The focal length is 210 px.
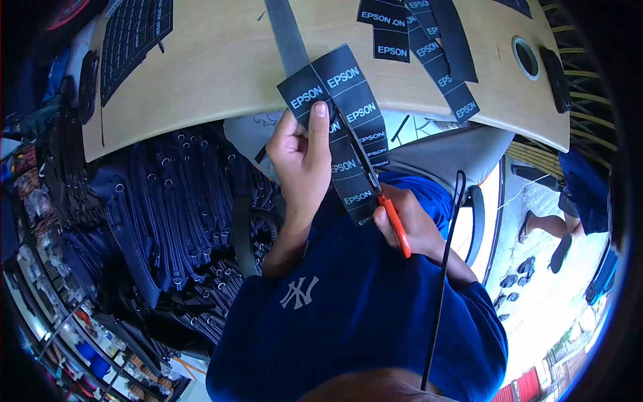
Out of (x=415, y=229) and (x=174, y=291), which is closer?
(x=415, y=229)

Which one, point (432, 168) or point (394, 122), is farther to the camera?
point (394, 122)

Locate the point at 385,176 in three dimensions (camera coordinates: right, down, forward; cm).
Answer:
(16.7, -5.8, 43.2)

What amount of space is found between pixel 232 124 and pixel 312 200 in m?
0.39

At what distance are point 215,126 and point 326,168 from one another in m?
0.65

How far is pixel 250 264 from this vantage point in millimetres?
478

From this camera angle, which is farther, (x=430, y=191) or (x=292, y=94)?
(x=430, y=191)

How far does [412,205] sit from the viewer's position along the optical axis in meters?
0.23

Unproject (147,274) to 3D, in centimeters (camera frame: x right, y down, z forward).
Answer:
(-42.9, 19.1, 39.2)

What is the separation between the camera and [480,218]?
14.81 inches

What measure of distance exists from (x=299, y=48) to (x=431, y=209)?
1.246 ft

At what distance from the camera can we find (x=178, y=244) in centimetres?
49.3

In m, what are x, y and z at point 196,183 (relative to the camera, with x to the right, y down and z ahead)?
(-0.358, -0.062, 0.582)

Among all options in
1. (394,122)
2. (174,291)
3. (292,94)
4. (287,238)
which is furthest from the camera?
(394,122)

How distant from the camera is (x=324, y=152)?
19.1 cm

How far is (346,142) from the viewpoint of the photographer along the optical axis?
190 mm

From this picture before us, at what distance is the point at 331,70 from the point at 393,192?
15.3 cm

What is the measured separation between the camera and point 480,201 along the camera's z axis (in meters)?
0.38

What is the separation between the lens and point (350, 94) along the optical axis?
0.17m

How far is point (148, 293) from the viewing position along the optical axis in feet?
1.34

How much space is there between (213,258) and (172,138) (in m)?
0.43

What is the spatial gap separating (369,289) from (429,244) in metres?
0.10

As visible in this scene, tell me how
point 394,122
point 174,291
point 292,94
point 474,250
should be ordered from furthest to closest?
point 394,122 > point 174,291 > point 474,250 > point 292,94
